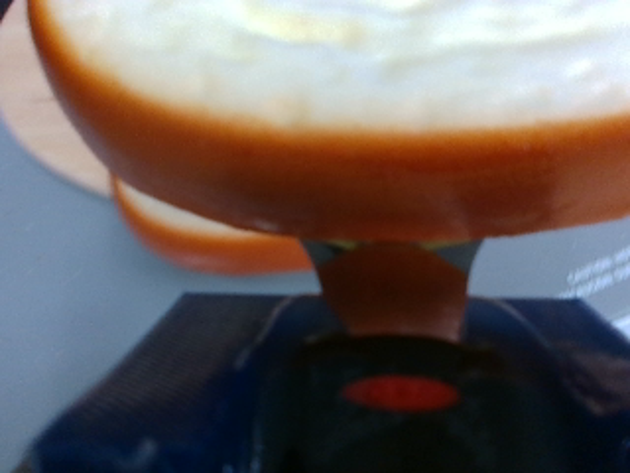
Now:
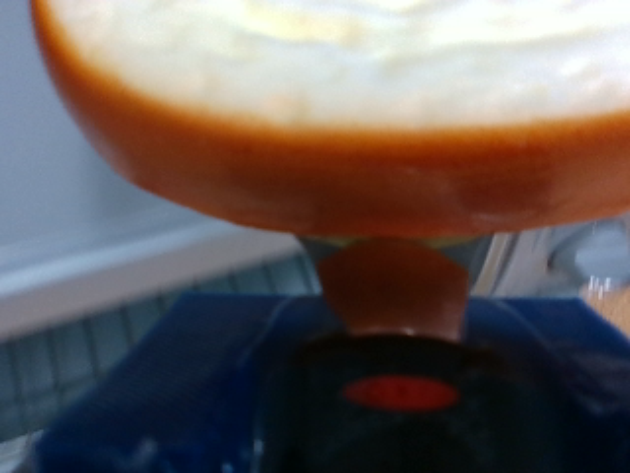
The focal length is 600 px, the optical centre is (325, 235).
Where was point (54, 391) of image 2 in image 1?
out of view
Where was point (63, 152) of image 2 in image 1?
out of view
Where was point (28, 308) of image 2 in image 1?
out of view
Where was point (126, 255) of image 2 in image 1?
out of view
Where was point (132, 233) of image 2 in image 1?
out of view
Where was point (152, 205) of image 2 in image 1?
out of view
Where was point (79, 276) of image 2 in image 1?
out of view
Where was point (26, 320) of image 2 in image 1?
out of view
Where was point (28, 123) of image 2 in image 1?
out of view
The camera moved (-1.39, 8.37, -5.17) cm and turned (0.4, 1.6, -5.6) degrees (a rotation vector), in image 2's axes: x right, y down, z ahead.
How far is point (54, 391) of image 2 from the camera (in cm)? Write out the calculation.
Match in image 1: out of view, so can't triangulate
Depth by eye ≈ 28.2 cm
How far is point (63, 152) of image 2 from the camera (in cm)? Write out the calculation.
Match in image 1: out of view, so can't triangulate
Depth by eye ≈ 20.0 cm
